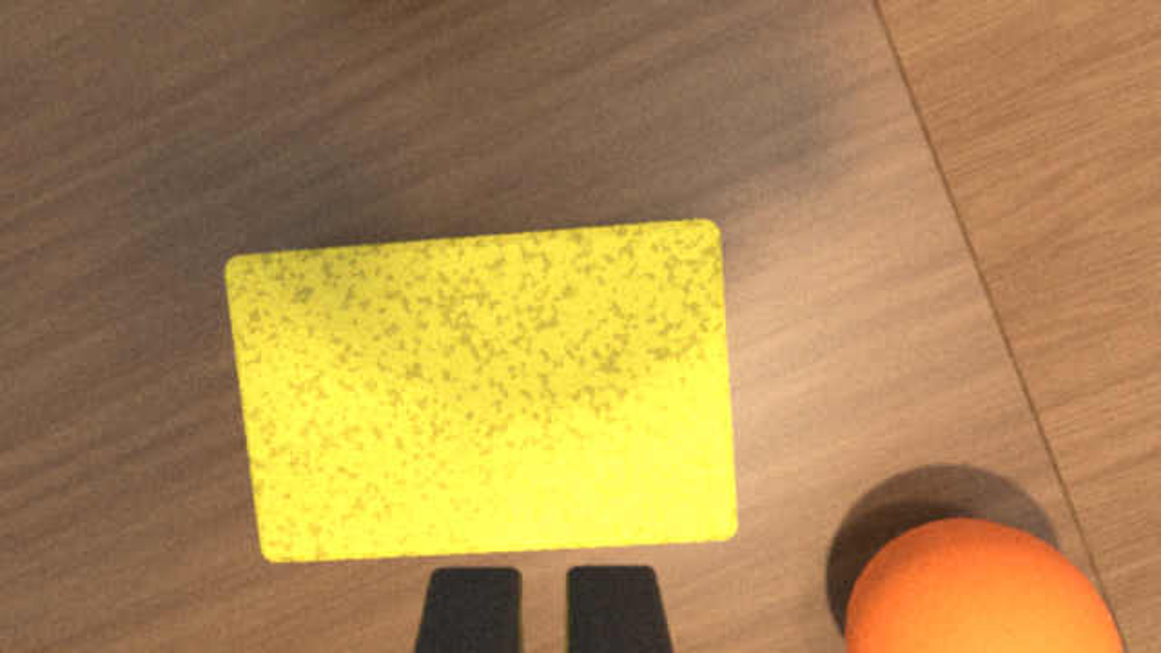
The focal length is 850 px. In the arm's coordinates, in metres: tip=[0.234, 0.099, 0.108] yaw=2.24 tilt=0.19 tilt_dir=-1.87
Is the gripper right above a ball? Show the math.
Ball: pixel (975, 595)
Going straight down, the gripper lands at: (593, 422)
Gap right in the image ~ 0.080 m
Gap up in the image ~ -0.031 m
Image right, in the arm's axes = (cos(yaw), sin(yaw)) = (cos(2.24), sin(2.24)) = (-0.620, 0.784)
Image up, in the arm's axes = (-sin(yaw), cos(yaw)) = (-0.784, -0.620)
Move = gap right * image right + gap up * image up = 0.080 * (-0.620, 0.784) + (-0.031) * (-0.784, -0.620) = (-0.025, 0.082) m
Target = tip + move = (0.234, 0.099) + (-0.025, 0.082) = (0.209, 0.181) m
Distance to move = sqrt((-0.025)**2 + 0.082**2) = 0.086 m
Lined up (within 0.02 m)? 0.086 >= 0.02, so no
